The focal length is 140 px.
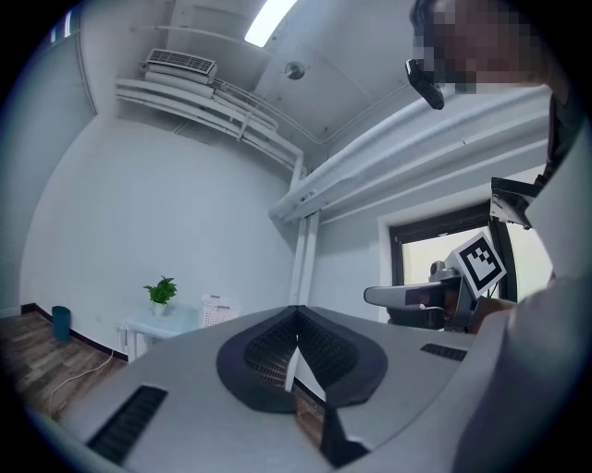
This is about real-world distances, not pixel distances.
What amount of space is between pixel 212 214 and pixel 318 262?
1290 mm

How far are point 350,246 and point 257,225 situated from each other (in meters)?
1.09

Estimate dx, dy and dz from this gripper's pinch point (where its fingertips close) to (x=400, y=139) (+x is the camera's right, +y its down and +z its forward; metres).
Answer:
(0.645, -0.679, 0.533)

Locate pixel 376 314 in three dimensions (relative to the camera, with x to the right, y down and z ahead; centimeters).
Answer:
(59.0, 56.1, 86.0)

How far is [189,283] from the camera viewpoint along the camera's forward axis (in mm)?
1111

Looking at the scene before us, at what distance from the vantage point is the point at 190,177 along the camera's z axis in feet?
4.20

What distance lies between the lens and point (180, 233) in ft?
3.77

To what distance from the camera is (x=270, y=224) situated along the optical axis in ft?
5.87

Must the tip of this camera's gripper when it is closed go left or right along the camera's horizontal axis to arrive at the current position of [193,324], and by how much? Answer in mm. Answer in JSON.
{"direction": "left", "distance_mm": 994}

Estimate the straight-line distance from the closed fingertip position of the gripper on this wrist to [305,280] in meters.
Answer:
1.25

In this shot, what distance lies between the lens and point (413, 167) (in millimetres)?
811

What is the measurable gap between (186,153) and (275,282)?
1.94m

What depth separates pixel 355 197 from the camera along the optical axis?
1.27 meters

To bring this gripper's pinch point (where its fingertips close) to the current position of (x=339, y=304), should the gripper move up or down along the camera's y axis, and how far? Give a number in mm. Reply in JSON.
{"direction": "down", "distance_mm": 545}

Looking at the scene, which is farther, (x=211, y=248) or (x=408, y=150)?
(x=211, y=248)

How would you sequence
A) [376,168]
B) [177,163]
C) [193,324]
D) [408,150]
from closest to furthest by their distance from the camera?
[408,150] < [376,168] < [193,324] < [177,163]

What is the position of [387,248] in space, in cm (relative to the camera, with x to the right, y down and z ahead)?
(79.7, 8.7, 109.2)

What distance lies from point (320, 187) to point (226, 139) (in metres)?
1.54

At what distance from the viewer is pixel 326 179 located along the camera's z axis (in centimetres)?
103.1

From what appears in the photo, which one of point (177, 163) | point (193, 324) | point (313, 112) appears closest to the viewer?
point (193, 324)

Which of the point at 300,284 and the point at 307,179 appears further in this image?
the point at 300,284

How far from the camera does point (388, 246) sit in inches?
44.25

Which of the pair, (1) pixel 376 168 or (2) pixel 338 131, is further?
(2) pixel 338 131

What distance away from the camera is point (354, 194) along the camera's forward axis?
1.24 metres

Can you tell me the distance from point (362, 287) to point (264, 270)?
1.08m

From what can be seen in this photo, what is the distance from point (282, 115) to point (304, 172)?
821mm

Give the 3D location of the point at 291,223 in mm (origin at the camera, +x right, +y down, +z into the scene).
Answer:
(-62, -218, 1998)
